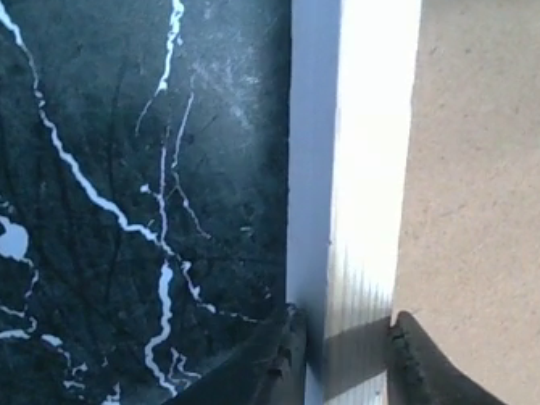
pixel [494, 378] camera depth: 182 millimetres.
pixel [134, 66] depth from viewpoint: 124 millimetres.
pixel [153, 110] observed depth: 127 millimetres.
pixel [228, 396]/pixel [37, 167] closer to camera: Pixel [228, 396].
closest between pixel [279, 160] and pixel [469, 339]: Pixel [279, 160].
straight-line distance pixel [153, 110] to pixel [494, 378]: 117 millimetres.
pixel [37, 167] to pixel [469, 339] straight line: 111 millimetres.
